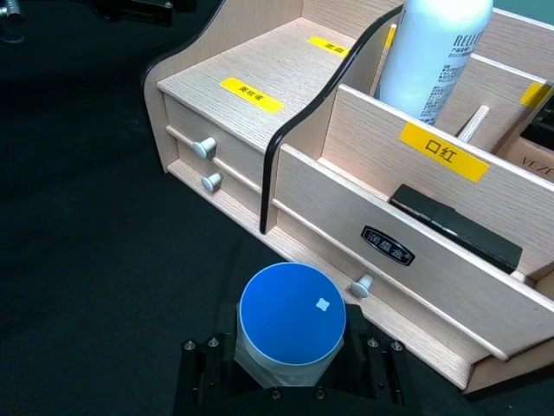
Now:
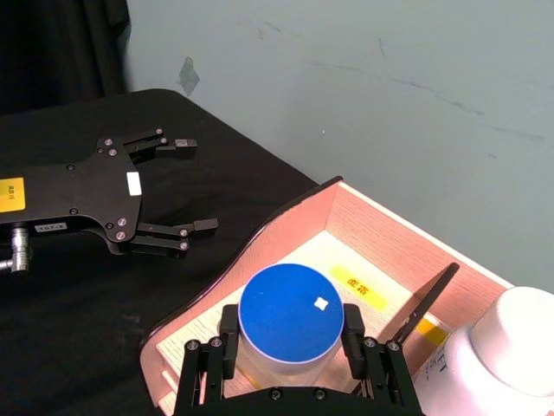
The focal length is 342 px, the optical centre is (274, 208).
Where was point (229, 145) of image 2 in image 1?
out of view
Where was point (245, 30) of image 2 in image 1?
out of view
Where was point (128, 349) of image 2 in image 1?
[133, 141]
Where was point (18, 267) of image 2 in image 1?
[11, 10]
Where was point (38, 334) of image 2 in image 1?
[48, 136]
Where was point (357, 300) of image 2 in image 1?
[334, 55]
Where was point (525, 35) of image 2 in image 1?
out of view
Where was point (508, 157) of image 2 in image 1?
out of view
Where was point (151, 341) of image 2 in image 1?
[150, 78]
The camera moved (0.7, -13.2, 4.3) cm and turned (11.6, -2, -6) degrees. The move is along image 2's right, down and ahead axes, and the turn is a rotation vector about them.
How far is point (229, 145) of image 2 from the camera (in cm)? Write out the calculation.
Same point in image 1: out of view, so can't triangulate
Depth by eye: about 57.5 cm
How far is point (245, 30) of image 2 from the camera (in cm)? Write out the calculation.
Same point in image 1: out of view, so can't triangulate
Depth by eye: about 51.7 cm
